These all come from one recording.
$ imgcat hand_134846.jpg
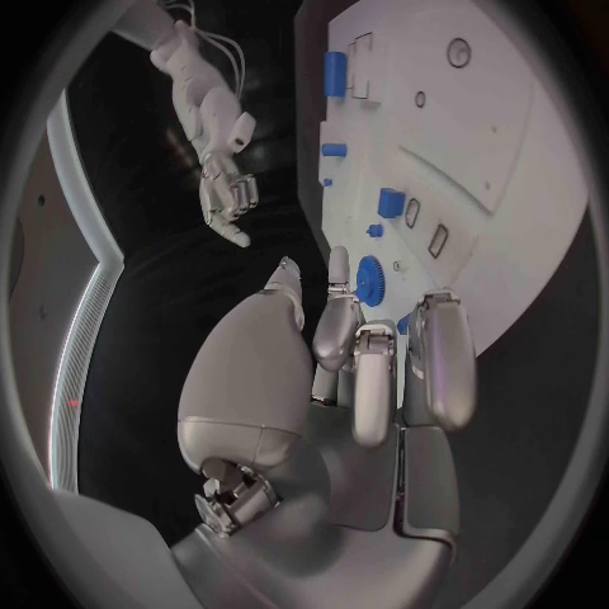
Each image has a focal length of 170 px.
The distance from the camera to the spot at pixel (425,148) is 95 mm.
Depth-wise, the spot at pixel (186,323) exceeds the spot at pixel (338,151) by 391 mm.
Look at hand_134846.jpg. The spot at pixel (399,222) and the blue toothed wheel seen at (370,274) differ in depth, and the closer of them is the spot at pixel (399,222).
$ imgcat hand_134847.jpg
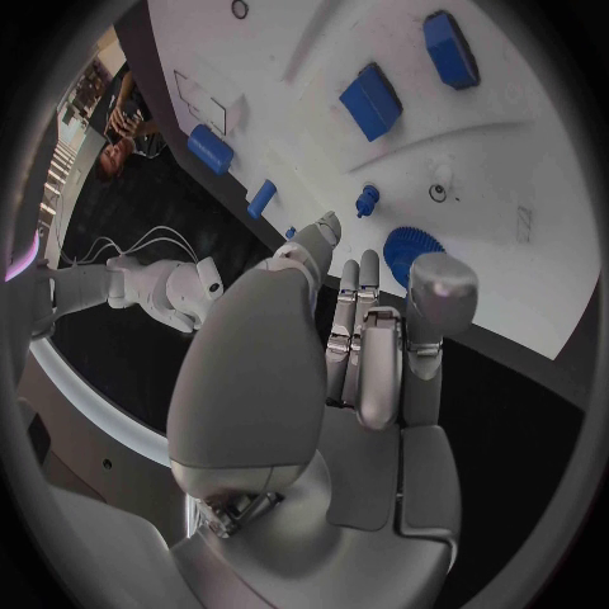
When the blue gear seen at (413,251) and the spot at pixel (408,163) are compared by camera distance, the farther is the blue gear seen at (413,251).
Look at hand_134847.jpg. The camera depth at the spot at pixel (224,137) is 151 mm.
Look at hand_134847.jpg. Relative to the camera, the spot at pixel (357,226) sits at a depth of 152 mm.
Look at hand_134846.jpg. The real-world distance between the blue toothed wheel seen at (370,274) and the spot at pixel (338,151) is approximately 140 mm.
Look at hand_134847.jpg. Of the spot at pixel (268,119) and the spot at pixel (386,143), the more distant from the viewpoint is the spot at pixel (268,119).
